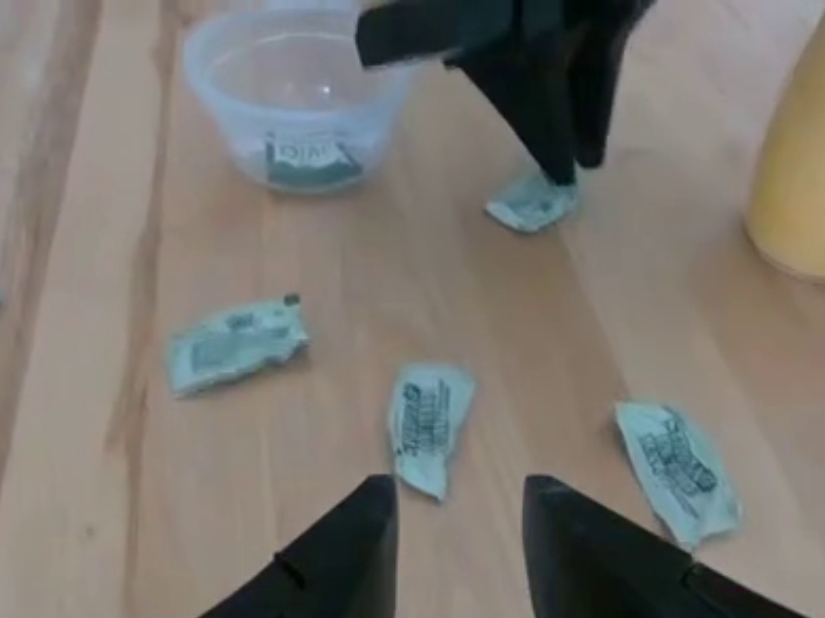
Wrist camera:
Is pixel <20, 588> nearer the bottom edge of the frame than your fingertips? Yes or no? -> Yes.
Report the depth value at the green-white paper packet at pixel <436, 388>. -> Its depth is about 26.6 cm.
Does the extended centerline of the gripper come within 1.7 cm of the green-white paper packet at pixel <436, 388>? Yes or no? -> no
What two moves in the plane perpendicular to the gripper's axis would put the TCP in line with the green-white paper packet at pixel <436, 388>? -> Move 0.6 cm to the right and 3.9 cm down.
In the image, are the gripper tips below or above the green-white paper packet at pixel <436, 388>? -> In the image, the gripper tips are below the green-white paper packet at pixel <436, 388>.
